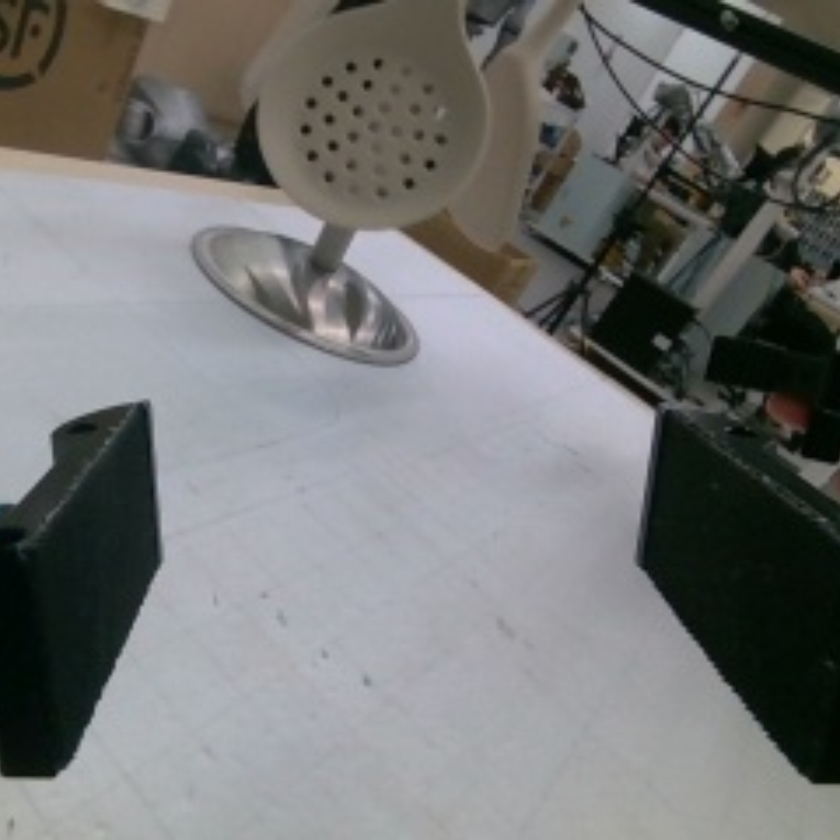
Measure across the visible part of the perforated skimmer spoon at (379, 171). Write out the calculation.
Physical size ≈ 9.7 cm
Edge pixels: (261, 132), (451, 195)
Size in the image = √((451 − 261)² + (195 − 132)²) = 200 px
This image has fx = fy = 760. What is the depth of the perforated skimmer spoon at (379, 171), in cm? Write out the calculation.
Distance from the camera = focal length × physical size / size in the image = 760 × 9.7 / 200 = 36.9 cm
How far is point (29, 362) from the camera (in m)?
0.272
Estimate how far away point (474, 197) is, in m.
0.405
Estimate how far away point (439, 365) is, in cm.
46.6
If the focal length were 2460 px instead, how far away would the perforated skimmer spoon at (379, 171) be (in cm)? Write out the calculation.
Distance from the camera = focal length × physical size / size in the image = 2460 × 9.7 / 200 = 119.3 cm
